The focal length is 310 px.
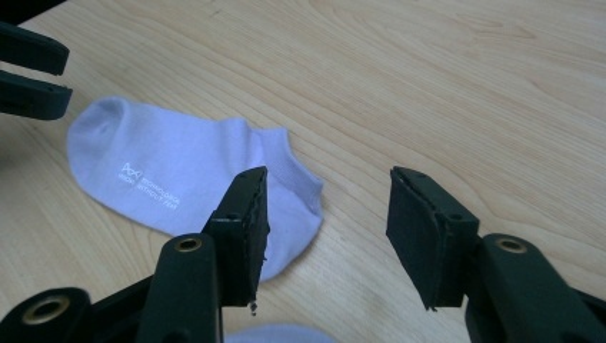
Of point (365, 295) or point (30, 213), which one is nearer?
point (365, 295)

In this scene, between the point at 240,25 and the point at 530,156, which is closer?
the point at 530,156

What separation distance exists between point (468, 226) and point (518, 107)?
6.82 inches

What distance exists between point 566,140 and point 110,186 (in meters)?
0.28

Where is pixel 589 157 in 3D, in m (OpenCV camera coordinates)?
(0.162, -0.007, 0.175)

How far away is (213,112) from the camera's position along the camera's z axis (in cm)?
22.4

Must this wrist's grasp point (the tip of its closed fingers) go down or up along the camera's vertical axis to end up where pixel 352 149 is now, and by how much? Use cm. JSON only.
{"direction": "up", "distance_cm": 2.0}

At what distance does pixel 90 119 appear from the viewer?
0.719 ft

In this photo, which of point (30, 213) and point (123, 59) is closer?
point (30, 213)

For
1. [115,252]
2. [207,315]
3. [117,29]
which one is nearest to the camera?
[207,315]

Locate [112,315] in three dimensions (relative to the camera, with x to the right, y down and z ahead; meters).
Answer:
(-0.038, 0.029, 0.061)

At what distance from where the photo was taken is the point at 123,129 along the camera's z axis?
209mm

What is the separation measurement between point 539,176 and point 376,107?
0.333 ft

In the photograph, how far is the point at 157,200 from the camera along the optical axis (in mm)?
182

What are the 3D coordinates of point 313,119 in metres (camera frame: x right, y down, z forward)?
(0.008, -0.035, 0.210)

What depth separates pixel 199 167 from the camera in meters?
0.19

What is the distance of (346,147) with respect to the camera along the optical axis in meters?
0.20

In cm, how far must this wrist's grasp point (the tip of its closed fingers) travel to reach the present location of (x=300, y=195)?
6.1

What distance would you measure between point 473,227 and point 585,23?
27.5 cm

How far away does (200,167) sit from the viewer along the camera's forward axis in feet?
0.63

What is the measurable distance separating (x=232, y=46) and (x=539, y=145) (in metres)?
0.23

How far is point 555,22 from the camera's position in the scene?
242 mm

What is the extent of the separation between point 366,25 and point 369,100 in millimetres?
90

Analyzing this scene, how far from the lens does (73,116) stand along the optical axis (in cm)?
23.6

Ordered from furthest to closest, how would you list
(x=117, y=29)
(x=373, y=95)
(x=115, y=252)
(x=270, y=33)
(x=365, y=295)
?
(x=117, y=29), (x=270, y=33), (x=373, y=95), (x=115, y=252), (x=365, y=295)

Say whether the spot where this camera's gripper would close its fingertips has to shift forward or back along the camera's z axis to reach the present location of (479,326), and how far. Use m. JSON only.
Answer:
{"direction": "back", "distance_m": 0.047}

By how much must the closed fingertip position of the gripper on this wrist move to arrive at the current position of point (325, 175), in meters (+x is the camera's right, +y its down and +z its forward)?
(0.005, -0.004, 0.073)
